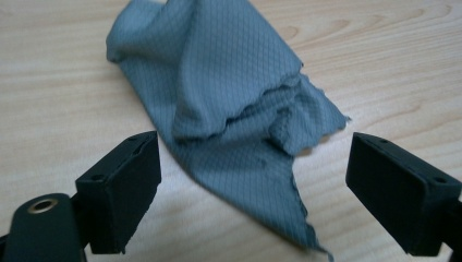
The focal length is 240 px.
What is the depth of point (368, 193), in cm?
8.0
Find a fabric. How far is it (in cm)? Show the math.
Location: (238, 110)
Edge pixels: (180, 163), (300, 68)
Apparent size = √((300 − 180)² + (163 − 68)²) = 153 px
Real size ≈ 8.2 cm
Depth = focal length × real size / apparent size = 240 × 8.2 / 153 = 12.9 cm
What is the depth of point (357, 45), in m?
0.187
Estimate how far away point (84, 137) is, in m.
0.129
